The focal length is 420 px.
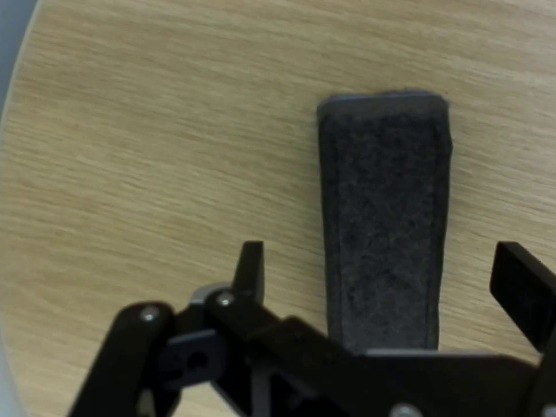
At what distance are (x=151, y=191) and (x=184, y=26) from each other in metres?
0.078

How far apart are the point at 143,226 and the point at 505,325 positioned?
0.190 m

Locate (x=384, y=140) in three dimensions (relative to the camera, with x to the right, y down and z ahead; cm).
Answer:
(3.9, -2.5, 15.5)

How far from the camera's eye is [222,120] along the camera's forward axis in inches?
7.37

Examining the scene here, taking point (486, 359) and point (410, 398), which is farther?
point (486, 359)

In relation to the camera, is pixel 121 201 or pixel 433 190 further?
pixel 121 201

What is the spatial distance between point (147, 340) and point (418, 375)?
6.0 cm

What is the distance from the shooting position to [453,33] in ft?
0.515

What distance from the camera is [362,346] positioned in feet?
0.660

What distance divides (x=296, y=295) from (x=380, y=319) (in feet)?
0.155

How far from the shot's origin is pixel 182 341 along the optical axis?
0.111 meters

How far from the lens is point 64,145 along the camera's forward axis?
204mm

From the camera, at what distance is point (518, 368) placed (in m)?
0.089

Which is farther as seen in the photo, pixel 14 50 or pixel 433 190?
pixel 14 50

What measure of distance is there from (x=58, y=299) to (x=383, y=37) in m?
0.221

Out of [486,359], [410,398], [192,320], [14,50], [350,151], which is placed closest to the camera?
[410,398]

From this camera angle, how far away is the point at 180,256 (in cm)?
22.3

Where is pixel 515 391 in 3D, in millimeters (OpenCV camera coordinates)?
(47, 36, 82)

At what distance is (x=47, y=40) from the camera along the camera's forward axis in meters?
0.183

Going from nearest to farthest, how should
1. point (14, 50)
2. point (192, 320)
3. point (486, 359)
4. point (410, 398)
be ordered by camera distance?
point (410, 398), point (486, 359), point (192, 320), point (14, 50)

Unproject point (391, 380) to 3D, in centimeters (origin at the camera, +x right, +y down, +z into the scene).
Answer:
(2.1, 3.1, 7.7)

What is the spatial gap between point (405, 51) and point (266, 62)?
0.055 metres

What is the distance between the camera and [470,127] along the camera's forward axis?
0.171 metres
